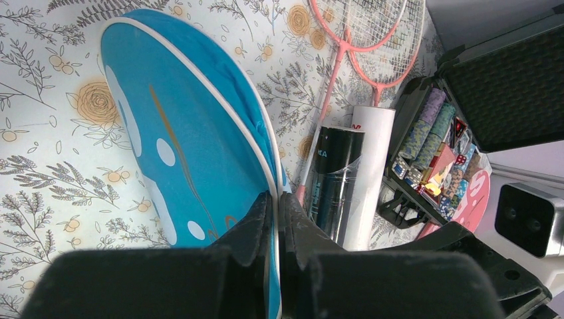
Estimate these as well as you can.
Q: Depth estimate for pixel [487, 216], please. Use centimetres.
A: 91.0cm.
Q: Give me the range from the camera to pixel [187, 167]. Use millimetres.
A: 181mm.
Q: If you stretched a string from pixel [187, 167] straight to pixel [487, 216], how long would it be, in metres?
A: 1.037m.
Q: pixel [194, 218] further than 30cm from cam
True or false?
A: False.
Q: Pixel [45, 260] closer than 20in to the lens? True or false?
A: True.
